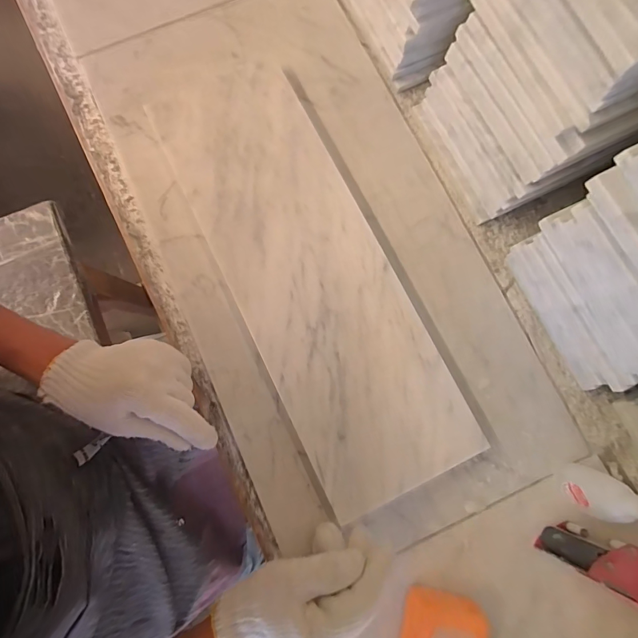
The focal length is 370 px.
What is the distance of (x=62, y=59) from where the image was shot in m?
0.416

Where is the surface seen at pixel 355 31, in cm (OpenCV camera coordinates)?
(3.9, -34.1, 45.3)

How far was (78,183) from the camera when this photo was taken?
1229mm

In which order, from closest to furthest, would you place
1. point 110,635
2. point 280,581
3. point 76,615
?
point 280,581, point 76,615, point 110,635

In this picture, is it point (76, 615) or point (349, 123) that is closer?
point (76, 615)

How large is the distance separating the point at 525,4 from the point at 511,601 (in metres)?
0.492

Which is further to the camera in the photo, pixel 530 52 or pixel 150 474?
pixel 150 474

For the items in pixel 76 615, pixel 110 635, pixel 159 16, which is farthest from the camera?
pixel 159 16

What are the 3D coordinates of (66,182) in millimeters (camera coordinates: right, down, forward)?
(-893, -481, 1230)

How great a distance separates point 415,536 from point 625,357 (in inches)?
9.45

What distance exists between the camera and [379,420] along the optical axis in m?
0.339

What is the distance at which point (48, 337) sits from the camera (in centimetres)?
29.3

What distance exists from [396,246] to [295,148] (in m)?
0.145

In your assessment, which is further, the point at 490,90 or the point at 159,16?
the point at 159,16

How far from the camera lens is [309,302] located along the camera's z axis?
1.165 ft

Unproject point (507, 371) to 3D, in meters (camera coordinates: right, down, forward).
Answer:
(0.182, 0.053, 0.382)

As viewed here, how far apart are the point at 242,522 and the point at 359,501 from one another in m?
0.486

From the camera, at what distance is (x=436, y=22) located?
383 millimetres

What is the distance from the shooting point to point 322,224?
37.1 cm

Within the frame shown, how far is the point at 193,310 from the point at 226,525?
0.489 metres

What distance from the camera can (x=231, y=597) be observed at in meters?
0.282

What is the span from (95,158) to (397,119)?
340mm

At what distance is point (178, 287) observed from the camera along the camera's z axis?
14.59 inches
